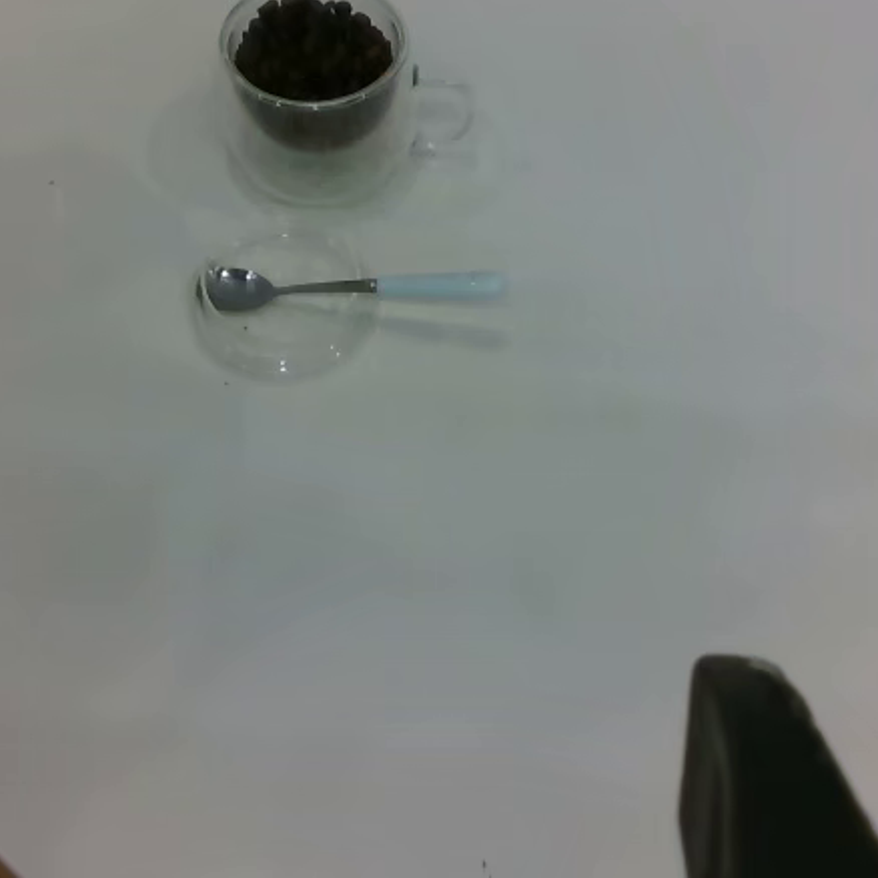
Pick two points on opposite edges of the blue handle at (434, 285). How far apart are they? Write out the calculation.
Actual size ~ 6.1 cm
Edges: (377, 285), (506, 285)
Size in pixels = 506 - 377 = 129 px
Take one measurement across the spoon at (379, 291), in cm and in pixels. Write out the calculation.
Actual size ~ 14.4 cm
Edges: (197, 289), (502, 293)
Size in pixels = sqrt((502 - 197)**2 + (293 - 289)**2) = 305 px
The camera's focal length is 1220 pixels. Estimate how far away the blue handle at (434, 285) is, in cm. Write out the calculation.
Distance from the camera = focal length * actual size / size in pixels = 1220 * 6.1 / 129 = 57.7 cm
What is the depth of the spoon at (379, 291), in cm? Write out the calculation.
Distance from the camera = focal length * actual size / size in pixels = 1220 * 14.4 / 305 = 57.6 cm
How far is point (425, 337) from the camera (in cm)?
56.4
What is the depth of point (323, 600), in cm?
49.8
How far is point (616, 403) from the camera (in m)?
0.55
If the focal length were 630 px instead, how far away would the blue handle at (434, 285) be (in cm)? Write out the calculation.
Distance from the camera = focal length * actual size / size in pixels = 630 * 6.1 / 129 = 29.8 cm
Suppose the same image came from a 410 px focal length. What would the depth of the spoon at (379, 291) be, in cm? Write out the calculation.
Distance from the camera = focal length * actual size / size in pixels = 410 * 14.4 / 305 = 19.4 cm
